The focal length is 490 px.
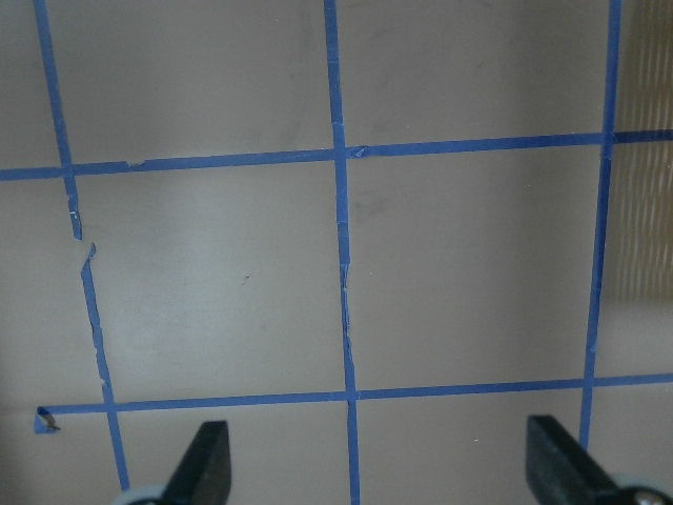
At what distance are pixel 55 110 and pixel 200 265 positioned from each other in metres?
0.183

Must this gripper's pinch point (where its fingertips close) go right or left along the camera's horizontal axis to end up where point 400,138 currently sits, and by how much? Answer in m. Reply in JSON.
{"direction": "right", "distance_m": 0.042}

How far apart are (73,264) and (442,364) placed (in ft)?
1.204

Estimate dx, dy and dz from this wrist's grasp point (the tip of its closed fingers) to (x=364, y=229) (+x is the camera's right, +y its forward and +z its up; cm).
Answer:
(1.2, 29.2, 7.9)

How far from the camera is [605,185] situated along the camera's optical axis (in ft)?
1.449

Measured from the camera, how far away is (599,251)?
457mm

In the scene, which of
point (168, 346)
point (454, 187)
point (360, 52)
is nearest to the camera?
point (360, 52)

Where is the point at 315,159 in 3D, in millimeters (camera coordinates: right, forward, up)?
(-20, 436, 83)

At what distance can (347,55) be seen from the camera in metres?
0.415

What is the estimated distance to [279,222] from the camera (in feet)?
1.477

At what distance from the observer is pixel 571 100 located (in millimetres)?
424

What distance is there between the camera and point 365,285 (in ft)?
1.525

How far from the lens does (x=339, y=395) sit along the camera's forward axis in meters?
0.493

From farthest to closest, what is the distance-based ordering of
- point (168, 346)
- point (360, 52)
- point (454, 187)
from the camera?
point (168, 346), point (454, 187), point (360, 52)

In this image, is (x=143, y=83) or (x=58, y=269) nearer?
(x=143, y=83)

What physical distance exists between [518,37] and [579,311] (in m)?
0.259

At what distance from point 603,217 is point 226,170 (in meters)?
0.346

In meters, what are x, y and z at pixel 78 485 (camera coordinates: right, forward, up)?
(-0.278, 0.519, -0.249)

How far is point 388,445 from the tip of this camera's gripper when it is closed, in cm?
37.6

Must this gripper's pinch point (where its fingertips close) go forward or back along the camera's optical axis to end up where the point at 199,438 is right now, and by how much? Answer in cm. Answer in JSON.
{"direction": "back", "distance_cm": 2.8}

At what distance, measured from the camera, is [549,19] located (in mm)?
408

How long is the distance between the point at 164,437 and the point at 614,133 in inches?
20.54

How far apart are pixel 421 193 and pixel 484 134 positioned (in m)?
0.075

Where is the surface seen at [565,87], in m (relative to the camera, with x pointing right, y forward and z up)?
(0.196, 0.422, 0.142)

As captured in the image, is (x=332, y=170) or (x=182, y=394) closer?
(x=332, y=170)

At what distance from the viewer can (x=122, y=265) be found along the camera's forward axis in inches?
18.10

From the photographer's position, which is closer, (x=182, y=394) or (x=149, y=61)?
(x=149, y=61)
